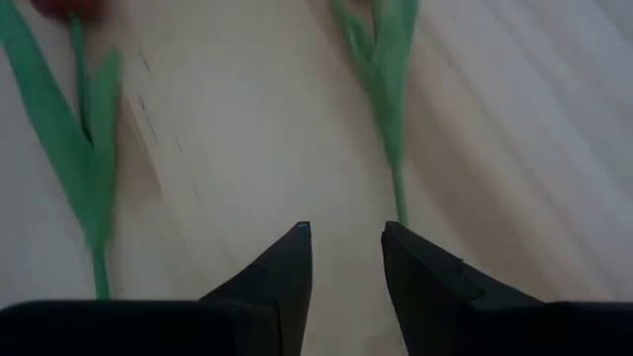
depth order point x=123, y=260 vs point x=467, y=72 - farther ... point x=467, y=72
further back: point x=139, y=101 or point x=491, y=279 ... point x=139, y=101
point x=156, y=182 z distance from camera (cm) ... 15
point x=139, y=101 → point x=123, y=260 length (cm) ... 8
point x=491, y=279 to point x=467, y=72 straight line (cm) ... 14
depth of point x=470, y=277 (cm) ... 7
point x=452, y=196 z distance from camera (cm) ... 16
